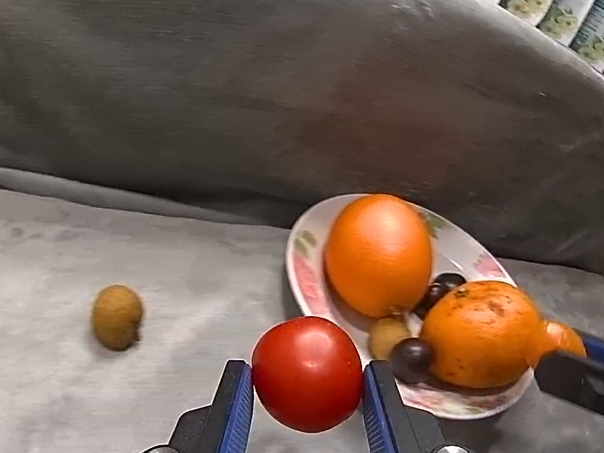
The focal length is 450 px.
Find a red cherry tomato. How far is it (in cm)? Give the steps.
Pixel: (306, 364)
Endpoints: (282, 322), (334, 426)
Span in the image = √((334 - 282)² + (426 - 322)²) = 116 px
Real span ≈ 3.2 cm
Distance from the camera = focal length × real span / span in the image = 450 × 3.2 / 116 = 12.4 cm
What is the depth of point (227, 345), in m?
0.23
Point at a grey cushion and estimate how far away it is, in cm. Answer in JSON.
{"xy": [226, 53], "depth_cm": 22.2}
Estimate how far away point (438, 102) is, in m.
0.27
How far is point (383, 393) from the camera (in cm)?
10.3
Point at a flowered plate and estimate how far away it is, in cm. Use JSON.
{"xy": [455, 252], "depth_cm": 33.3}
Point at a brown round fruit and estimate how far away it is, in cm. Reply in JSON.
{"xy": [117, 312], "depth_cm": 19.9}
